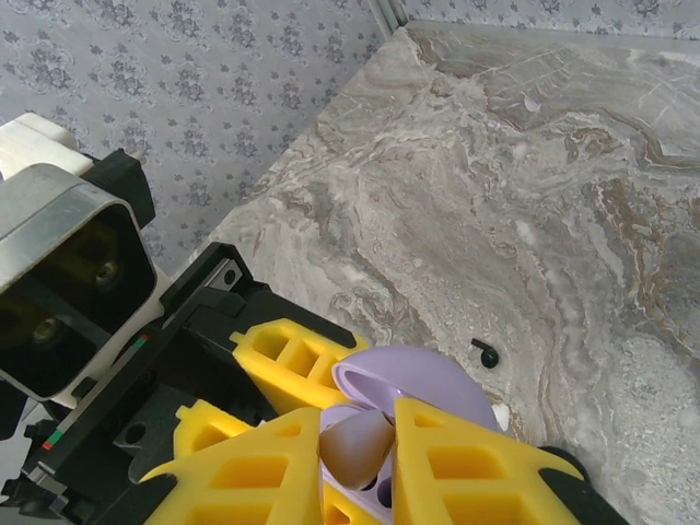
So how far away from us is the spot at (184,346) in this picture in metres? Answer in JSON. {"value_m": 0.141}
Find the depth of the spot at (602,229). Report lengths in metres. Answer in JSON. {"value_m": 0.387}
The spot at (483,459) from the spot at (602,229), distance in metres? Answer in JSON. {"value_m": 0.384}
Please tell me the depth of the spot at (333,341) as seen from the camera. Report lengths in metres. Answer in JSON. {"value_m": 0.137}
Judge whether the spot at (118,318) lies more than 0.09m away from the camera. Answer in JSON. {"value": true}
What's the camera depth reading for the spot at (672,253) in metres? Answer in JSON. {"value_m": 0.349}
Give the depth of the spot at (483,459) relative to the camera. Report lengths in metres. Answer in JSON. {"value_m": 0.071}
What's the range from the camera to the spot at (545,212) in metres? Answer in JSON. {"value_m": 0.424}
